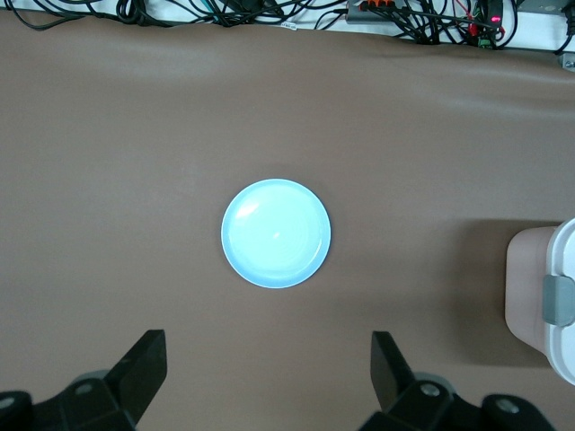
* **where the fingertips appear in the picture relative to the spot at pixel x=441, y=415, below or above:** above
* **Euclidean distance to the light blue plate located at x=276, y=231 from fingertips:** 0.443 metres
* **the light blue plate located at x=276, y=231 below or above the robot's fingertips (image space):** above
